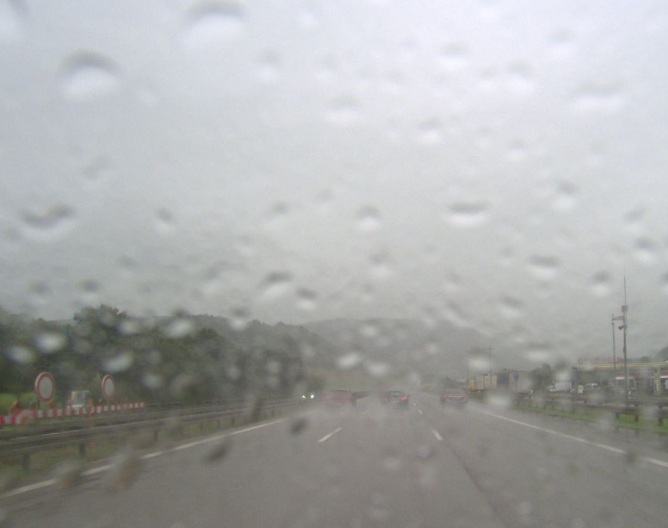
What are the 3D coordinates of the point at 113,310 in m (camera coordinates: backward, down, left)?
(-64.61, 5.38, 23.10)

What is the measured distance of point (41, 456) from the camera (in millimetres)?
13660

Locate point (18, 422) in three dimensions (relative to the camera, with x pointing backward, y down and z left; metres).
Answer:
(-13.60, 3.64, 7.13)

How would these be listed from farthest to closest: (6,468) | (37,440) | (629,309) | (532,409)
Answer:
(532,409) > (629,309) > (37,440) > (6,468)

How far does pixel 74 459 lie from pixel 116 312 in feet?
179

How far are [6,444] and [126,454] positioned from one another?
8.65ft

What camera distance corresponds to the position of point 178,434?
19.1 meters

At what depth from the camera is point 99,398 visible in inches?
674

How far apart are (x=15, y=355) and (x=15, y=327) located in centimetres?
67

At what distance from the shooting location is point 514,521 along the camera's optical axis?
5.83 metres

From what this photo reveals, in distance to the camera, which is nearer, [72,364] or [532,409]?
[72,364]

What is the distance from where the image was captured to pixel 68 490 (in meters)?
13.9

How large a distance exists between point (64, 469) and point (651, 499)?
11.1 m

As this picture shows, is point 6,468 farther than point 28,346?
No

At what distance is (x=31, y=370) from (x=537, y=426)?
16.4 meters

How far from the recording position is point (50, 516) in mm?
14073

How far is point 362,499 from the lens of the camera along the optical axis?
7.28 m

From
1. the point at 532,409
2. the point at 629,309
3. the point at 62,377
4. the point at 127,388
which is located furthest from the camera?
the point at 532,409

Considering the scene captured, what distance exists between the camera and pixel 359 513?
21.2 feet

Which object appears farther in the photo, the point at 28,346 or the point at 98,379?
the point at 98,379

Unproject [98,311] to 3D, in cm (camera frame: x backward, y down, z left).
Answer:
(-6294, 536, 2399)

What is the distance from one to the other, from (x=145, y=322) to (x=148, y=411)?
57.4 m

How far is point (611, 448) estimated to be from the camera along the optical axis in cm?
1252
